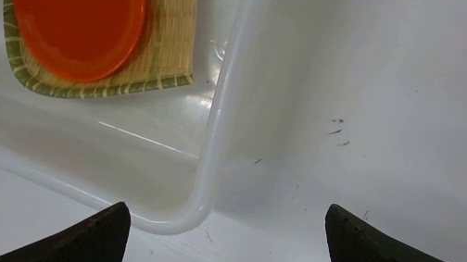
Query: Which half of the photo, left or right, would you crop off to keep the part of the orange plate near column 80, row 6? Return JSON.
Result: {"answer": "right"}
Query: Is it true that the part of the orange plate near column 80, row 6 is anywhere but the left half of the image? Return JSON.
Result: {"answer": "no"}
